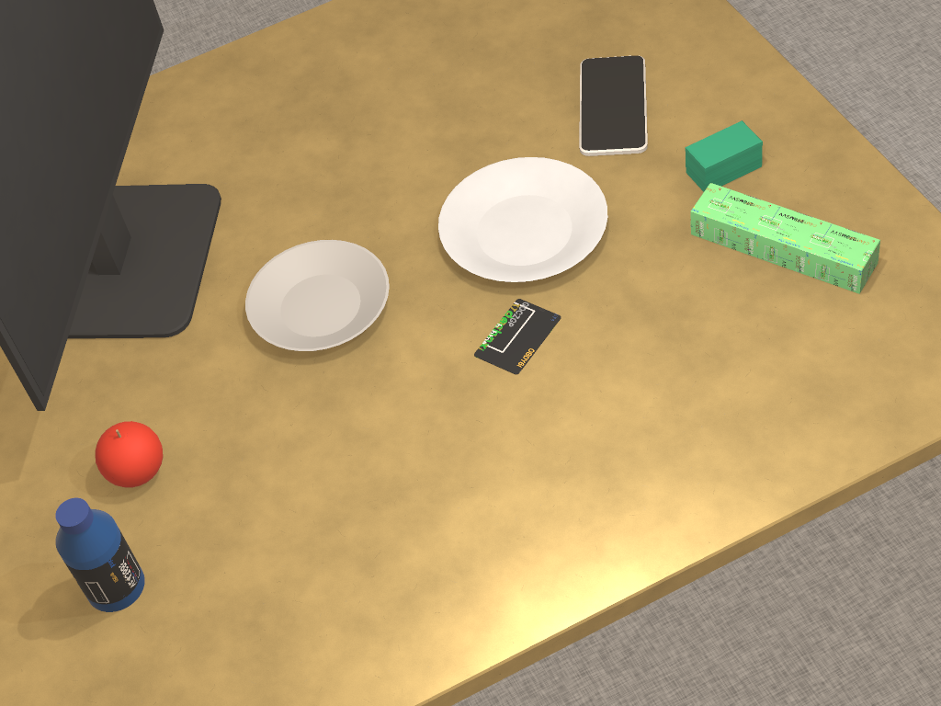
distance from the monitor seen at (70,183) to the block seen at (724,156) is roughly 0.68 m
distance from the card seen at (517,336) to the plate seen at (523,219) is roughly 0.16 m
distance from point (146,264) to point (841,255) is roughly 0.74 m
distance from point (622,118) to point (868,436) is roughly 0.50 m
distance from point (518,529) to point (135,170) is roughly 0.68 m
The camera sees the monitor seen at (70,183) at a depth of 1.58 m.
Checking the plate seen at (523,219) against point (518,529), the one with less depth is point (518,529).
